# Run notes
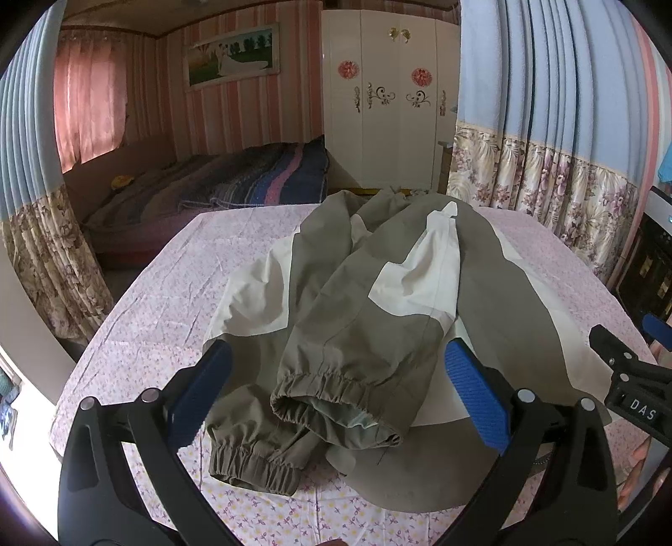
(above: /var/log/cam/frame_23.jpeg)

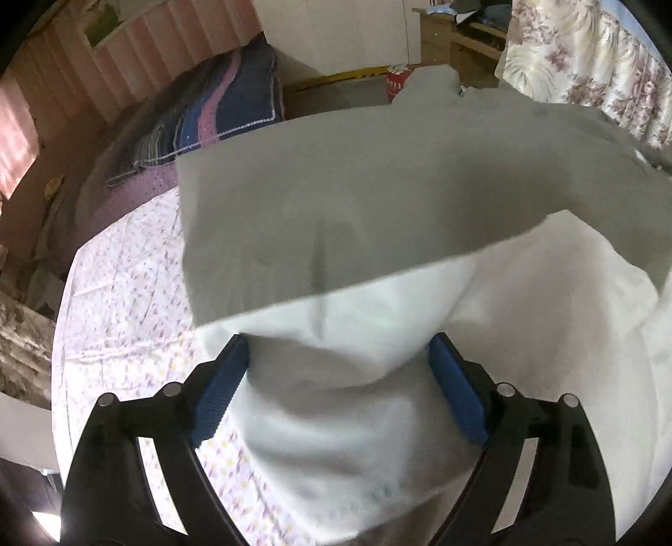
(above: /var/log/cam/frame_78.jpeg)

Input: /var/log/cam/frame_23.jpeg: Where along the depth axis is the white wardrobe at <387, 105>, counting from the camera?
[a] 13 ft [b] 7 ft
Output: [b]
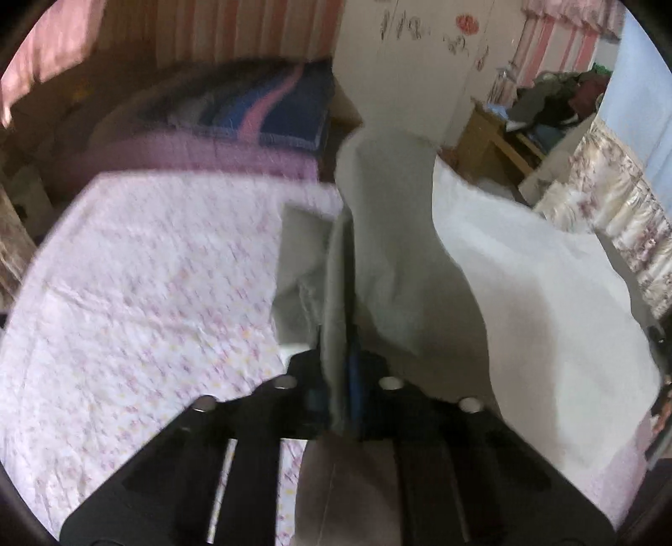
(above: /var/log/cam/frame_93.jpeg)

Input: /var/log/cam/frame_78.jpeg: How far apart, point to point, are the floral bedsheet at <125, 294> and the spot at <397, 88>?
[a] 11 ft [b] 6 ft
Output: [b]
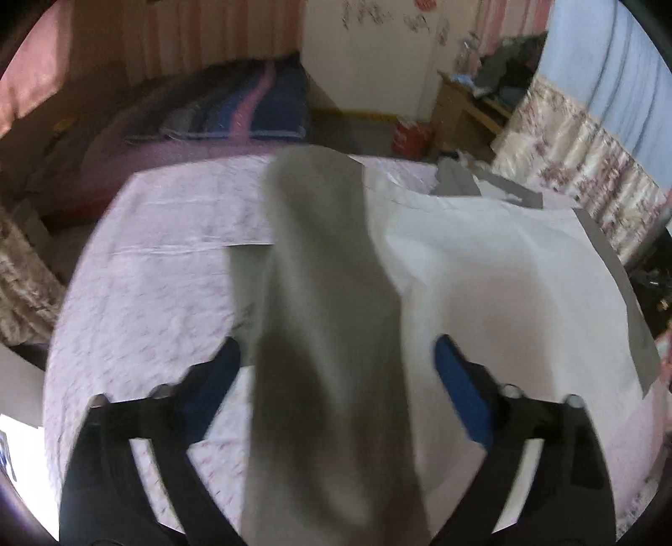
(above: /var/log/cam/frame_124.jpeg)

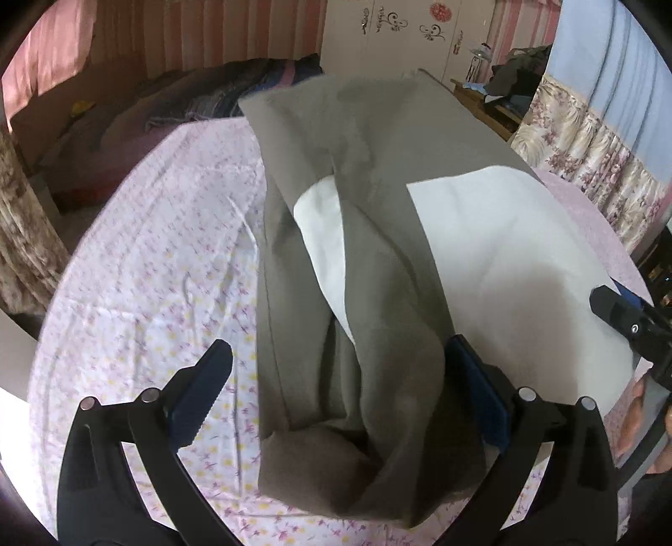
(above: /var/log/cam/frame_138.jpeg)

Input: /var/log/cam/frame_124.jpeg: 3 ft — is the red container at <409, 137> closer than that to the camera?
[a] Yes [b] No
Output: [b]
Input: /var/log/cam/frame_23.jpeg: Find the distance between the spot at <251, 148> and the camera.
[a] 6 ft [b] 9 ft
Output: [b]
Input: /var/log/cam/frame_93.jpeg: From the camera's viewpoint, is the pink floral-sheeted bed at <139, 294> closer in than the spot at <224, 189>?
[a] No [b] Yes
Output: [b]
